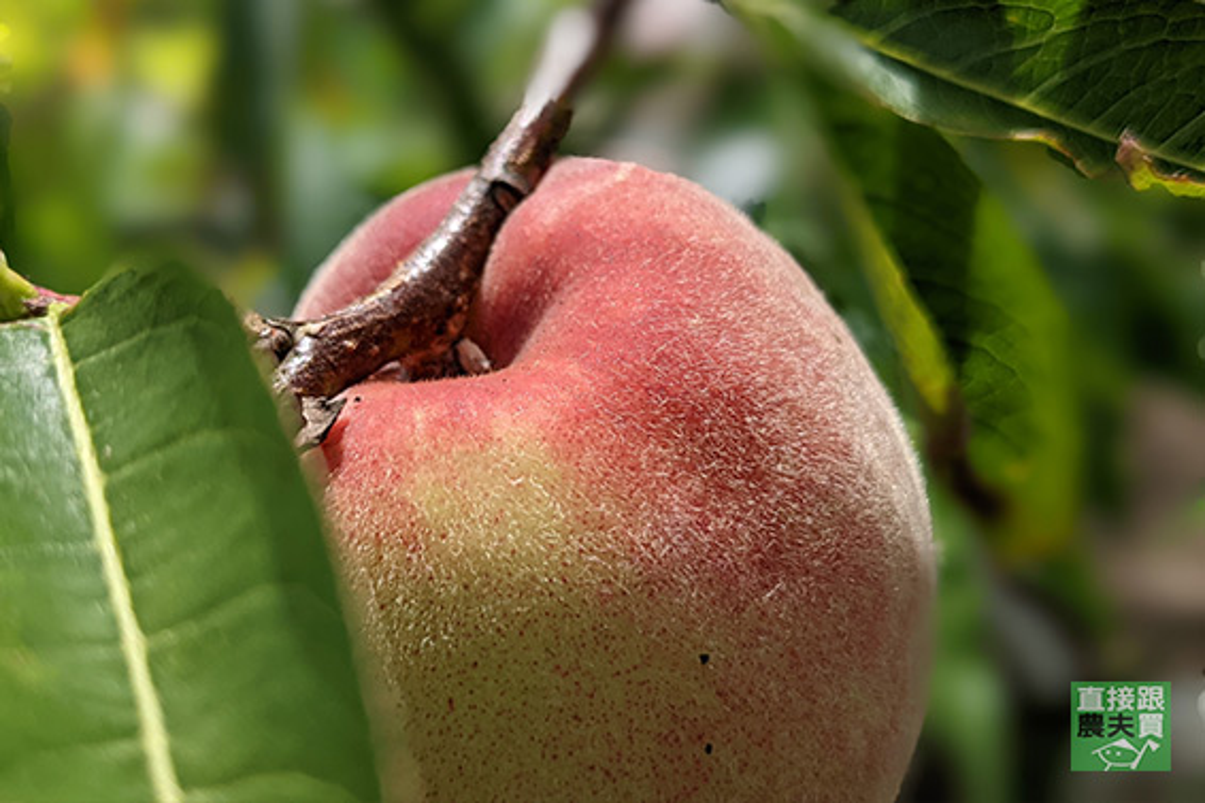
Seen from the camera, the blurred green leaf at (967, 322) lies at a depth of 29.0 cm.
